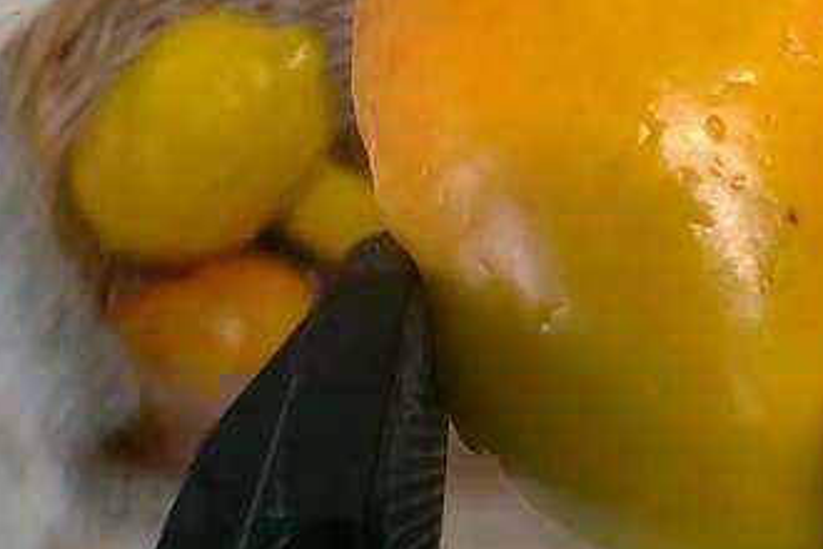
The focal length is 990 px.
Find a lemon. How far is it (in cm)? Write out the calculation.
Position in the image: (208, 131)
Edges: (124, 256), (281, 25)
Size in the image = √((281 - 124)² + (256 - 25)²) = 279 px
True size ≈ 7.5 cm
Distance from the camera = focal length × true size / size in the image = 990 × 7.5 / 279 = 26.6 cm
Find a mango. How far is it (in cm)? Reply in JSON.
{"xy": [642, 13], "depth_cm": 7.4}
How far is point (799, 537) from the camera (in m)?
0.076
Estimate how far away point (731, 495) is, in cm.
7.4
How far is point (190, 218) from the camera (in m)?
0.261
